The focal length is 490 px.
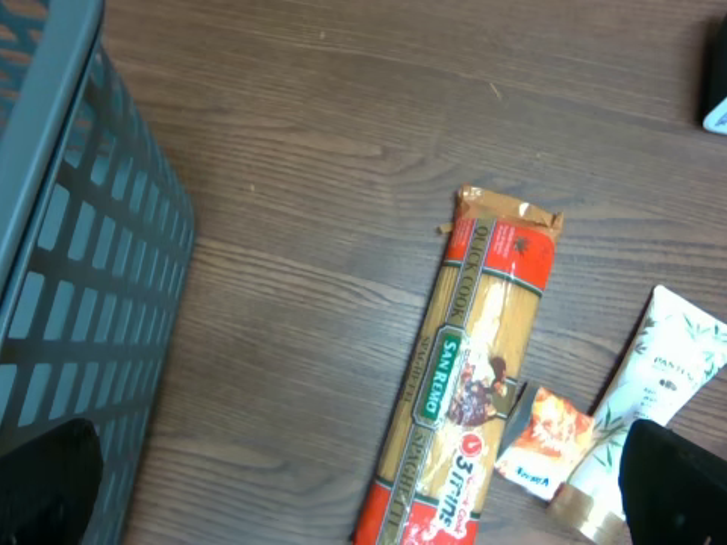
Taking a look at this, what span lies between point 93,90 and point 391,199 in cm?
27.0

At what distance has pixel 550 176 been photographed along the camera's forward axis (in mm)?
444

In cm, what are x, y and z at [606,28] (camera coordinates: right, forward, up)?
(23.3, 47.4, 23.5)

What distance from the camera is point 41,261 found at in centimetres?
19.4

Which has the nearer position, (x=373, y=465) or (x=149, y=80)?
(x=373, y=465)

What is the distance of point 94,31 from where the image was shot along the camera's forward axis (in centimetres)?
17.2

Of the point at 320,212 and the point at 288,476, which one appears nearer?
the point at 288,476

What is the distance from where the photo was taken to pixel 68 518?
0.083 m

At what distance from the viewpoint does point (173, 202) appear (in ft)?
1.117

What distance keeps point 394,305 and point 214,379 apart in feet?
0.536

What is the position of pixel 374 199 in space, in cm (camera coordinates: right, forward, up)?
(1.0, 43.7, 6.5)

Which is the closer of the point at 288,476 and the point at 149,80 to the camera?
the point at 288,476

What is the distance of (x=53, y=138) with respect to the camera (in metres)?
0.162

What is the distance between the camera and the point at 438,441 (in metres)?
0.369

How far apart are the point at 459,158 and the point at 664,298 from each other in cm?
21.1

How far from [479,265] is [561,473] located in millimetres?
168

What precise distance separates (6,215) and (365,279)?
0.971 feet

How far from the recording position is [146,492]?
0.390 metres

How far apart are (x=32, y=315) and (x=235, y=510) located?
0.261 m

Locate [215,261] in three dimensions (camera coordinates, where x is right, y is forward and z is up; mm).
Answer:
(-128, 424, 10)

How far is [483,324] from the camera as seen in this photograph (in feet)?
1.259
